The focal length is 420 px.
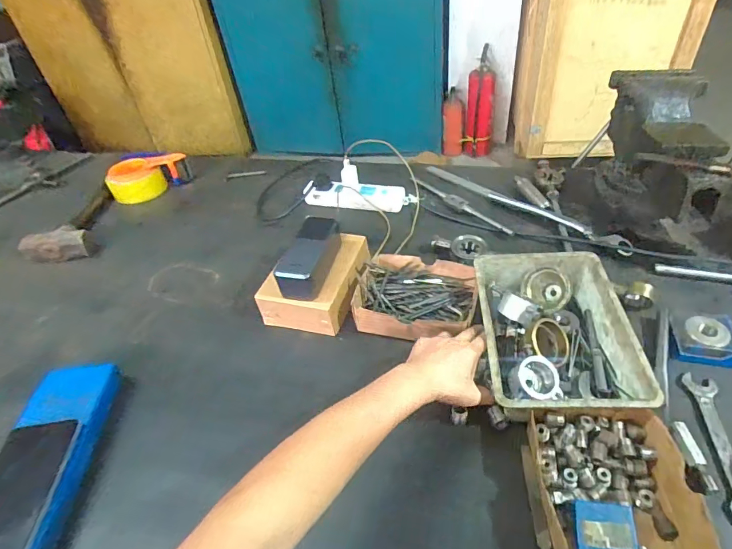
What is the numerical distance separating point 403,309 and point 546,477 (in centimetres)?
27.5

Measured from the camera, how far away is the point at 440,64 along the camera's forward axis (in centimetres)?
208.2

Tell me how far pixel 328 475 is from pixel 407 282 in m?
0.35

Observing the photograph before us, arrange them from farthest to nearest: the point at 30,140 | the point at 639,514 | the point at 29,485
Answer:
1. the point at 30,140
2. the point at 29,485
3. the point at 639,514

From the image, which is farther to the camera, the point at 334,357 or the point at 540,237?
the point at 540,237

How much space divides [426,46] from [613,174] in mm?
1539

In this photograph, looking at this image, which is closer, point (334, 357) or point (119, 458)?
point (119, 458)

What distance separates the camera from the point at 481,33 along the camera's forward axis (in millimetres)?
2017

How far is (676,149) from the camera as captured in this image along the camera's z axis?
2.096 ft

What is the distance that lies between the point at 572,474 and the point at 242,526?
13.16 inches

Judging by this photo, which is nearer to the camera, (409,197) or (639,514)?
(639,514)

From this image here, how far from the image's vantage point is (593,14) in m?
1.59

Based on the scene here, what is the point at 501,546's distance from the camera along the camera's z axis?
0.40 m

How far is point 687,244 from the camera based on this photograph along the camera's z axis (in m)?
0.67

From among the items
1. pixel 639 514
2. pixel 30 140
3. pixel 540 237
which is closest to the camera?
pixel 639 514

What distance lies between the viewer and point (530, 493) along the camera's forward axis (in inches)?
16.88

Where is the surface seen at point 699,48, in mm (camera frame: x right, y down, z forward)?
(1320, -892, 1575)

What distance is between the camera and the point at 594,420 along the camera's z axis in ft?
1.47

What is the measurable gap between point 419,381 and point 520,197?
545 mm

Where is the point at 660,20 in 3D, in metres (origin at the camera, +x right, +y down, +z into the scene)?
(1.135, -0.978, 1.548)

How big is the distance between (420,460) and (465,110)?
2.08 metres

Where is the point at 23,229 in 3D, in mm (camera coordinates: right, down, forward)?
(-710, -95, 943)

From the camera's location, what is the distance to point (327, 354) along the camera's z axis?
0.60m
